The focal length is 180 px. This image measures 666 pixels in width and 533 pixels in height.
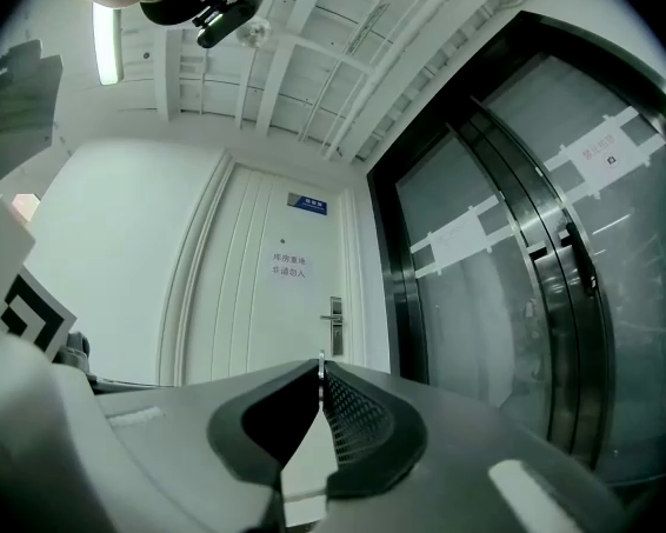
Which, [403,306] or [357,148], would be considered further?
[357,148]

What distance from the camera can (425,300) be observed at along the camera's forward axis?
101.8cm

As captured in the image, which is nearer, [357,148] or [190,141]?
[190,141]

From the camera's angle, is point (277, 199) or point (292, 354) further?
point (277, 199)

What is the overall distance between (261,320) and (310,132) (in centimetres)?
167.8

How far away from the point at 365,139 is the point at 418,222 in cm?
87.8

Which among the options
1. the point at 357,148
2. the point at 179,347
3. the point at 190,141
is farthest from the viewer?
the point at 357,148

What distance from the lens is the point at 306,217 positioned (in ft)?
3.841

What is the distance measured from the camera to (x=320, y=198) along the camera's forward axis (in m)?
1.289

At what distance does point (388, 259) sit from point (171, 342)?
4.376ft

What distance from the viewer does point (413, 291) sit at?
1097 millimetres

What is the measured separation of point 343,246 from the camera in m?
1.192

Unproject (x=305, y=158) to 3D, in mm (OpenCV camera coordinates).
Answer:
(-232, -925, 1378)

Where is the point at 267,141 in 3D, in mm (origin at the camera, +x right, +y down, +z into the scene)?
(-543, -1057, 1278)

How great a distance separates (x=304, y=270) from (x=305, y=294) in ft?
0.484

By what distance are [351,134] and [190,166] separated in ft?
4.342

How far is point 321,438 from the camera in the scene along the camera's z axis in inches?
26.35

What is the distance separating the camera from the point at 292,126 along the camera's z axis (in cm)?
139.9

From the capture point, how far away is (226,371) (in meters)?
0.674

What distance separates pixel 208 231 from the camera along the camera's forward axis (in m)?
0.853

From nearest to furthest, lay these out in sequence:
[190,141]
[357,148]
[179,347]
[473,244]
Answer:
[179,347] → [473,244] → [190,141] → [357,148]

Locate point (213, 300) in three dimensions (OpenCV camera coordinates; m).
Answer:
(-0.586, 0.164, 0.763)

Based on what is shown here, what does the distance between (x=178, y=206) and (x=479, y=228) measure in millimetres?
1646
